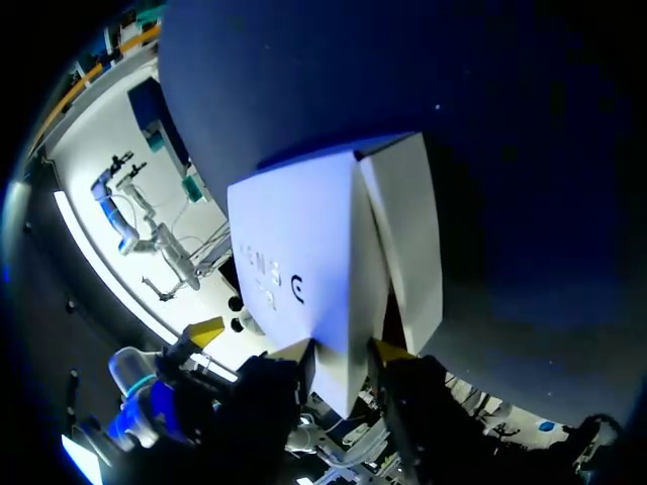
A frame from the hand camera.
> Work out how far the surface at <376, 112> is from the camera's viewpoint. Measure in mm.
The surface at <376, 112> sits about 79mm away.
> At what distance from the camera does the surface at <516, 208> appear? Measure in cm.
It's 6.2cm away.
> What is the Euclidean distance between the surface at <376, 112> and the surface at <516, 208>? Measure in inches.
They're about 2.9in apart.
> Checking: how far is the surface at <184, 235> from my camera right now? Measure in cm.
The camera is 239.7cm from the surface at <184, 235>.
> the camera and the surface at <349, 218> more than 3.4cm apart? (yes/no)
Yes
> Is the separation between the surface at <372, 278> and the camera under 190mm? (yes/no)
Yes
